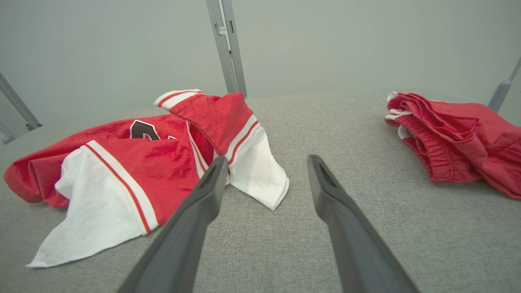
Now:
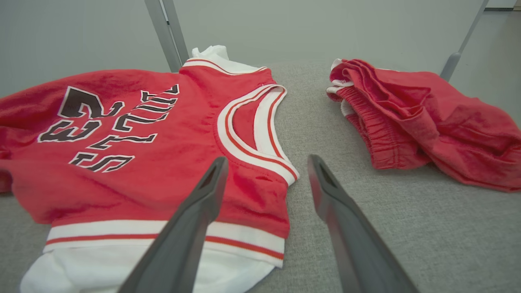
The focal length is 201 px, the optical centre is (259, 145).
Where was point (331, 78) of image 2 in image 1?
[388, 107]
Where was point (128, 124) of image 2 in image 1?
hidden
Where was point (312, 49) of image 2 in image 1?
[357, 78]
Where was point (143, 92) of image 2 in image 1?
hidden
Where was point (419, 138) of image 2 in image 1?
[471, 157]
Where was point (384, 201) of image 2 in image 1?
[442, 207]
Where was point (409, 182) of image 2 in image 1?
[463, 194]
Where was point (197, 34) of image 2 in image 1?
[253, 66]
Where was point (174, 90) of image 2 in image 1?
hidden
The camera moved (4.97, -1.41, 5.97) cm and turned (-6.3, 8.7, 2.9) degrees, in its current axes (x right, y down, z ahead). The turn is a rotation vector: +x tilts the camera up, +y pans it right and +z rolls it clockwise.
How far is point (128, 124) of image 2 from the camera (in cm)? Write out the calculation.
Match in image 1: hidden, so can't triangulate
Depth by eye ≈ 22.3 cm
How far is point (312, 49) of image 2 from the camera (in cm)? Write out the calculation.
Match in image 1: (357, 78)
Lens distortion: small
With the camera's turn undone = (357, 78) rotated by (6.3, -8.7, -2.9) degrees = (321, 53)
Parallax in x = 321 - 312 = 9 px, too small to triangulate
Depth by eye ≈ 67.0 cm
